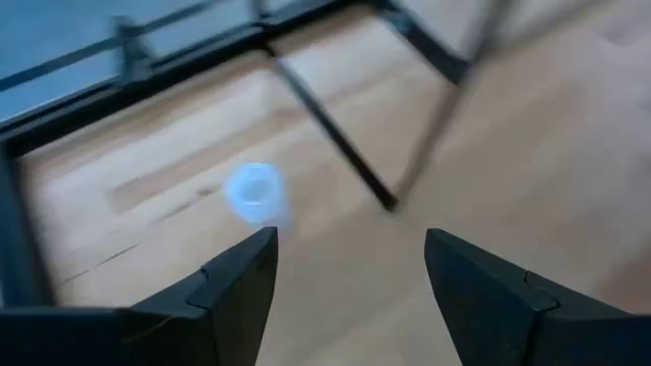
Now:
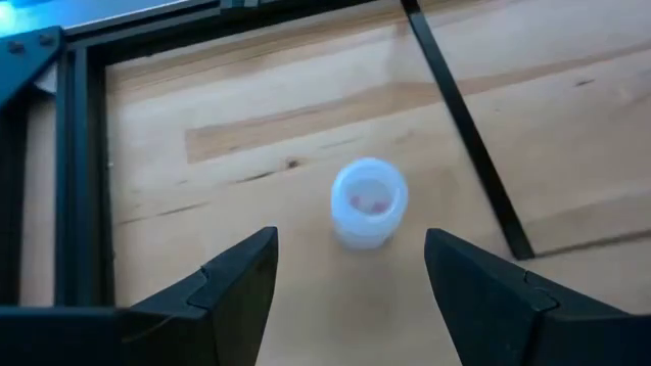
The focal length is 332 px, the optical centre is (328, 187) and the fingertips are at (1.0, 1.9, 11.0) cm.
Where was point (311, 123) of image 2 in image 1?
[212, 157]
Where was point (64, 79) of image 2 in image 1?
out of view
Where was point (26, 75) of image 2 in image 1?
out of view
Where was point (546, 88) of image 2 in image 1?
[383, 90]
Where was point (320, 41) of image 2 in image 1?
[207, 94]
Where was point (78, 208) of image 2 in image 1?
[17, 279]
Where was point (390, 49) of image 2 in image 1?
[264, 87]
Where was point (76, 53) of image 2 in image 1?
out of view
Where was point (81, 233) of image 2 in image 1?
[25, 299]
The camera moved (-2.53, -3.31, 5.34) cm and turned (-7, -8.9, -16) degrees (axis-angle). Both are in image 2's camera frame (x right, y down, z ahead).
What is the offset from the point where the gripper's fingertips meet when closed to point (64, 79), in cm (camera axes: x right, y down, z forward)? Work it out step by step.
In image 1: out of view, so can't triangulate
Depth ≈ 22.5 cm
Right of the camera ≈ -18.1 cm
Down from the camera ≈ -7.4 cm
From the fingertips = (right, down, depth) − fingertips = (-18.1, -7.4, 22.5) − (1.0, 1.9, 11.0) = (-19.1, -9.3, 11.5) cm
Between the fingers? no
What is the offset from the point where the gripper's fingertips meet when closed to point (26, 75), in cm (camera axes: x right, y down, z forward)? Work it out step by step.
In image 1: out of view, so can't triangulate
Depth ≈ 22.7 cm
Right of the camera ≈ -21.0 cm
Down from the camera ≈ -7.8 cm
From the fingertips = (right, down, depth) − fingertips = (-21.0, -7.8, 22.7) − (1.0, 1.9, 11.0) = (-22.0, -9.7, 11.7) cm
Between the fingers? no
